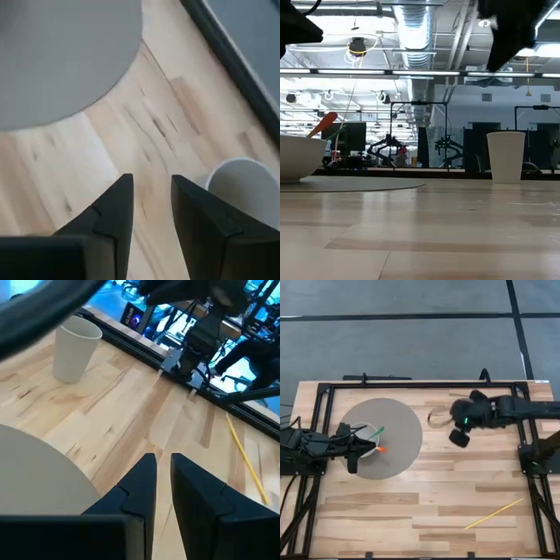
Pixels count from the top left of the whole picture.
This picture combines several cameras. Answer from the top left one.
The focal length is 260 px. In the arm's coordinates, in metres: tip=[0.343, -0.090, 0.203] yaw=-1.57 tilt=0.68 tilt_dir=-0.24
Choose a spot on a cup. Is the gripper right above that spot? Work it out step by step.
Cup: at (245, 190)
Where the gripper would land: (104, 207)
Gap right in the picture: about 0.139 m
Gap up in the picture: about 0.015 m
Picture right, in the arm's axes = (cos(yaw), sin(yaw)) = (cos(-1.57), sin(-1.57)) = (0.001, -1.000)
Picture up, in the arm's axes = (-sin(yaw), cos(yaw)) = (1.000, 0.001)
Move = gap right * picture right + gap up * picture up = 0.139 * (0.001, -1.000) + 0.015 * (1.000, 0.001) = (0.015, -0.139) m
Target = tip + move = (0.343, -0.090) + (0.015, -0.139) = (0.358, -0.229) m
Distance to move = sqrt(0.015^2 + (-0.139)^2) = 0.140 m
Lined up (within 0.02 m)? 0.140 >= 0.02, so no
